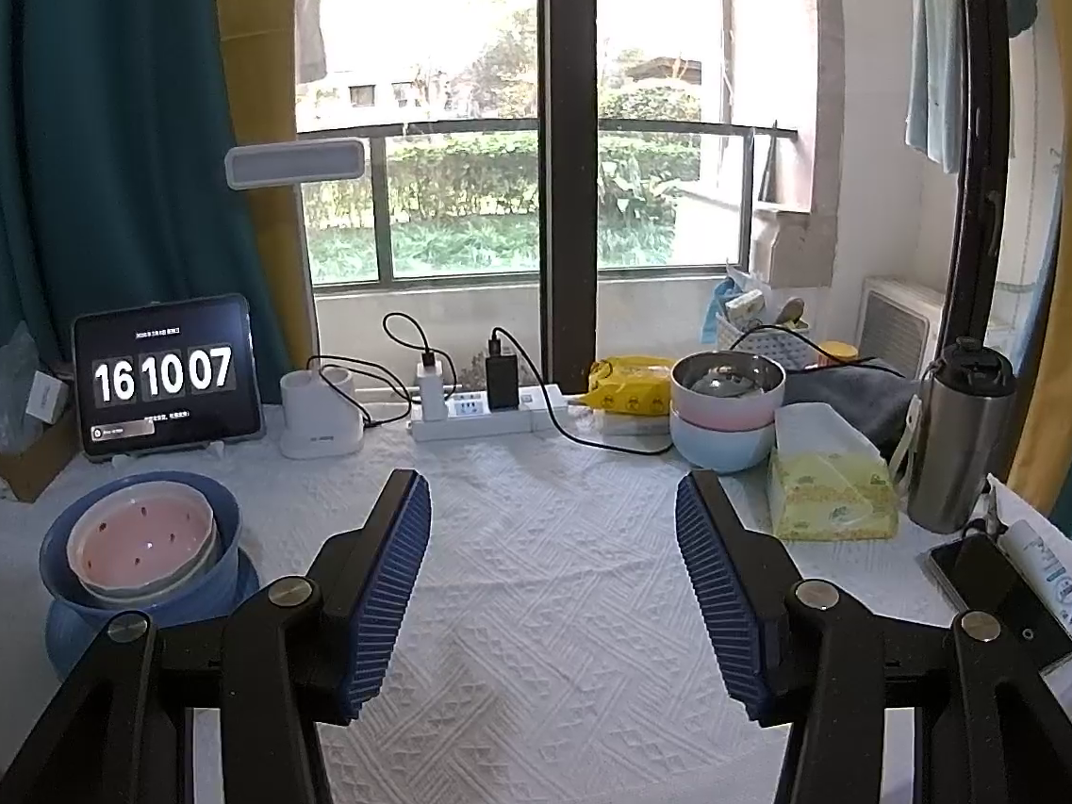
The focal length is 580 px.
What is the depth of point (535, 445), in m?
0.660
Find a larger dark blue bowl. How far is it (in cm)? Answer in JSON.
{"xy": [206, 594], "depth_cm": 28.9}
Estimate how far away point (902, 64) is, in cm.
204.6
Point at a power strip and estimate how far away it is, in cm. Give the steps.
Position in the image: (473, 419)
Opposite edges: (409, 421), (545, 407)
Span in pixels = √((545 − 409)² + (421 − 407)²) = 137 px
True span ≈ 16.3 cm
Depth = focal length × true span / span in pixels = 580 × 16.3 / 137 = 69.0 cm
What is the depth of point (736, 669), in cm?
7.3
